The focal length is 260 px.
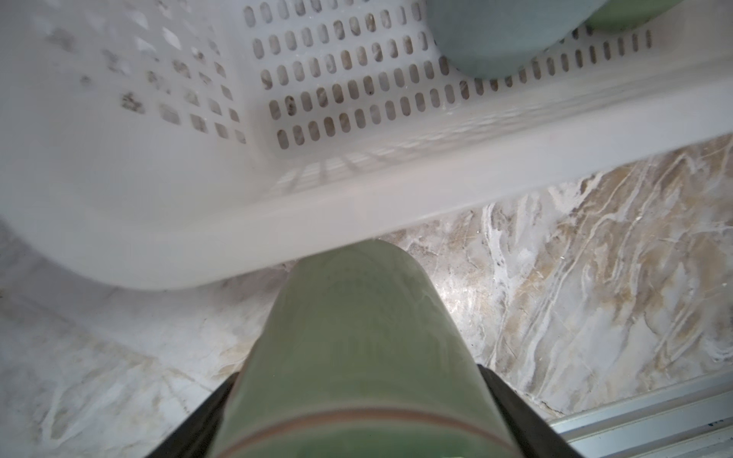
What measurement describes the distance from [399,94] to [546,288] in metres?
0.16

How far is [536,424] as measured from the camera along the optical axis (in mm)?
67

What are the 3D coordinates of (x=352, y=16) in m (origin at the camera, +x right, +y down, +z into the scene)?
(-0.006, -0.119, 0.148)

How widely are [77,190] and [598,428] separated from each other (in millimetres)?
320

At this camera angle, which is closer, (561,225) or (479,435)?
(479,435)

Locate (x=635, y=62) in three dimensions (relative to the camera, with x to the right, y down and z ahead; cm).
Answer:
(17.4, -10.5, 16.4)

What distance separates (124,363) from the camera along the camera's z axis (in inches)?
6.33

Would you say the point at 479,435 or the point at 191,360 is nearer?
the point at 479,435

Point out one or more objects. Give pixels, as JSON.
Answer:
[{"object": "green tea canister", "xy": [356, 317]}, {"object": "basket", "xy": [356, 207]}]

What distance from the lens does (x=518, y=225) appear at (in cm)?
17.4

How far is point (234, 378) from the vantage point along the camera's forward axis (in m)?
0.09

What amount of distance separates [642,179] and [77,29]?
0.29 m

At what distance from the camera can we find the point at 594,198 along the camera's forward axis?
6.94 inches

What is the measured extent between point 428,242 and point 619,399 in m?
0.19

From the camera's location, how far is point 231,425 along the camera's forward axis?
2.57 inches

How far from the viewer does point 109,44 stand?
0.241 ft

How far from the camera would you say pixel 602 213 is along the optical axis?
0.584ft

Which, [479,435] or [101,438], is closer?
[479,435]
